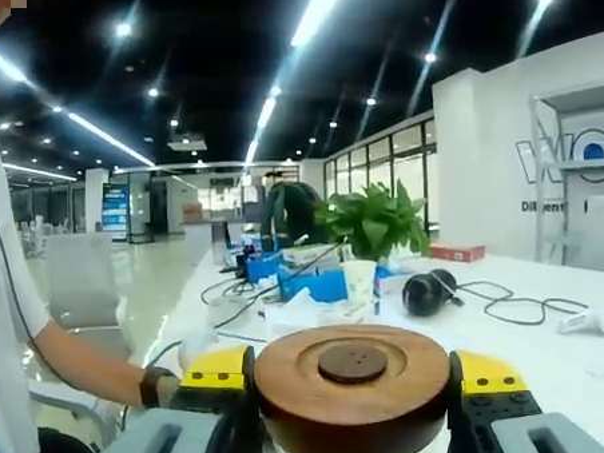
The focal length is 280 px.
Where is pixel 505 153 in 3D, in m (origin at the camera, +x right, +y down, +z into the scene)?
(2.042, -0.759, 2.289)

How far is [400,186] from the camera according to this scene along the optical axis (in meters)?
0.847

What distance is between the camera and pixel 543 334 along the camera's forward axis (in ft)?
1.085

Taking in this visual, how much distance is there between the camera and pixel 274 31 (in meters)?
2.334

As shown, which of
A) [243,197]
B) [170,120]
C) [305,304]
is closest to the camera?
[305,304]

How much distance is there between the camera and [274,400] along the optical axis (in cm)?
8.0

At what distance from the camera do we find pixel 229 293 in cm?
78.8

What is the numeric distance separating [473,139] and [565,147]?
1.046 m

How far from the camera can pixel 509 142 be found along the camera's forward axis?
2.219 meters

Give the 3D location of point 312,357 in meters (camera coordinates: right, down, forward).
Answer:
(0.002, 0.052, 0.105)

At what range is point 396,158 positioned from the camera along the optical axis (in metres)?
4.786

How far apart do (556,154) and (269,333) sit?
2641 mm

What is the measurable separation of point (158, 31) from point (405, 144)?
413.0cm

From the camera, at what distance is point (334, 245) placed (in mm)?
736

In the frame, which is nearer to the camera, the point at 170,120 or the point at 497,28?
the point at 497,28

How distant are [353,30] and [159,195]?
4.940 metres

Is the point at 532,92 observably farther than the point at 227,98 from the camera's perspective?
No

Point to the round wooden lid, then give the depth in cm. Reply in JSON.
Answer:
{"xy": [352, 392], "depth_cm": 8.2}
